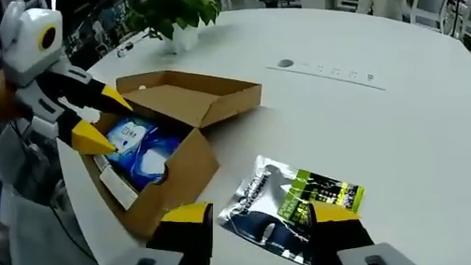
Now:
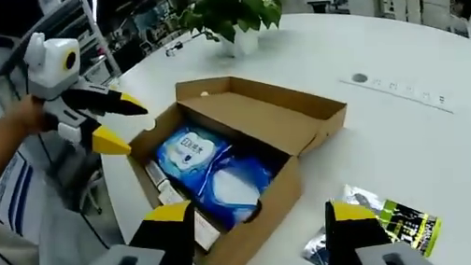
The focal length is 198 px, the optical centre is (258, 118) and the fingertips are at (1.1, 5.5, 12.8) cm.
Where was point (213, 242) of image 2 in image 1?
[132, 203]
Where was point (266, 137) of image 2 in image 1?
[180, 116]
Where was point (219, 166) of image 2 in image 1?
[148, 146]
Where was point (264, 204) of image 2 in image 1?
[170, 169]
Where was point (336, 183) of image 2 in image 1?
[250, 156]
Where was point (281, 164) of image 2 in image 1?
[186, 135]
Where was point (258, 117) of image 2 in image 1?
[179, 101]
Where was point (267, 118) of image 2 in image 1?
[186, 101]
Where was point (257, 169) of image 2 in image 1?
[175, 145]
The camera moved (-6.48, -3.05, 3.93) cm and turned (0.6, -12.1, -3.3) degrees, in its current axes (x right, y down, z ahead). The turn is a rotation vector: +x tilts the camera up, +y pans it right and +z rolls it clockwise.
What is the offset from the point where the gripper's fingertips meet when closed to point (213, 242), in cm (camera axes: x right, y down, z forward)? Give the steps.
Same point in image 1: (132, 203)
Lens distortion: significant, but it mostly cancels in the depth
Corrected for the turn = (132, 203) rotated by (-0.6, 12.1, 3.3) degrees = (180, 191)
Parallax in y = 191 - 242 = -51 px
Pixels from centre = 191 - 118 = 73 px
Depth = (focal length × move down - pixels from centre × move ahead) / parallax = (198 × (-3.05) - 73 × 3.93) / (-51) = (-603.9 - 286.89) / (-51) = -890.79 / (-51) = 17.5 cm
Right of the camera ≈ -4.8 cm
Down from the camera ≈ 13.2 cm
From the fingertips = (right, down, depth) - fingertips = (-4.8, 13.2, 17.5) - (1.1, 5.5, 12.8) = (-5.9, 7.7, 4.7) cm
Is that point where the fingertips would close? no
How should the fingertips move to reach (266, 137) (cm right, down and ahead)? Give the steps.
Same point in image 1: (180, 116)
Lens distortion: too large to triangulate
Estimated depth ≈ 24.9 cm
Right of the camera = (x - centre x) × depth / focal length = (266 - 258) × 24.9 / 198 = 1.0 cm
Down from the camera = (y - centre y) × depth / focal length = (137 - 118) × 24.9 / 198 = 2.4 cm
From the fingertips = (right, down, depth) - fingertips = (1.0, 2.4, 24.9) - (1.1, 5.5, 12.8) = (-0.1, -3.1, 12.1) cm
Is that point where the fingertips would close? no
